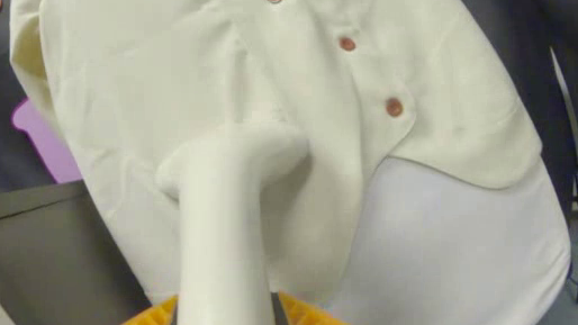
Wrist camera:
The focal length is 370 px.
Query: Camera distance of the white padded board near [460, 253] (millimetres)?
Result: 289 mm
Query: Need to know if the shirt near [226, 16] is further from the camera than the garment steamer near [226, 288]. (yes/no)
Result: yes
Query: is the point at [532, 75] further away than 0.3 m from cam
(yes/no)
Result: yes
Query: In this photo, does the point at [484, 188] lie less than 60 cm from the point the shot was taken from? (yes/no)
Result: yes
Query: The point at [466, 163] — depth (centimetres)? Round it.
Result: 30 cm
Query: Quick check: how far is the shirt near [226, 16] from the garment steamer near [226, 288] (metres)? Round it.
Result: 0.26 m
